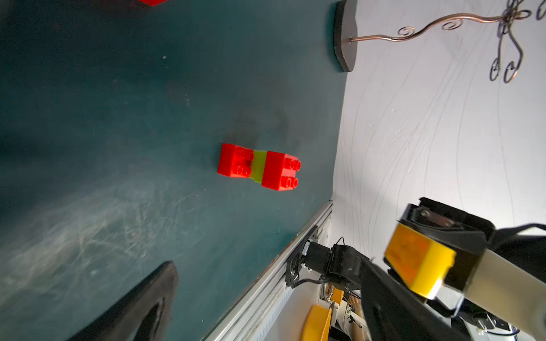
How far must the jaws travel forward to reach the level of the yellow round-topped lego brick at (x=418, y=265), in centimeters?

Around 2.3cm forward.

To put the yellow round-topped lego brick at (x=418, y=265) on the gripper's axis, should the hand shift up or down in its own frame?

To aim directly at the yellow round-topped lego brick at (x=418, y=265), the end effector must shift, in its own frame, down.

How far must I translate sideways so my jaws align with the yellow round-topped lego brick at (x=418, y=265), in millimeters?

For the yellow round-topped lego brick at (x=418, y=265): 99mm to the right.

